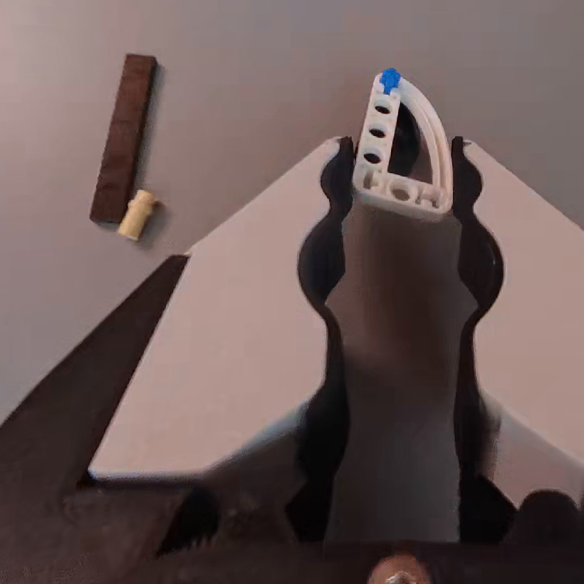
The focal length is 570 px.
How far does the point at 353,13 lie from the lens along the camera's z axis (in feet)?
0.540

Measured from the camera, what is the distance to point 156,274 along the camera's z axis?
0.320 feet

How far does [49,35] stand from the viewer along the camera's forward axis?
166 millimetres

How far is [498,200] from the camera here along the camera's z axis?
0.101 metres

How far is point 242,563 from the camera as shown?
0.192 feet

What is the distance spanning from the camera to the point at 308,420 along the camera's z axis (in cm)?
7.4
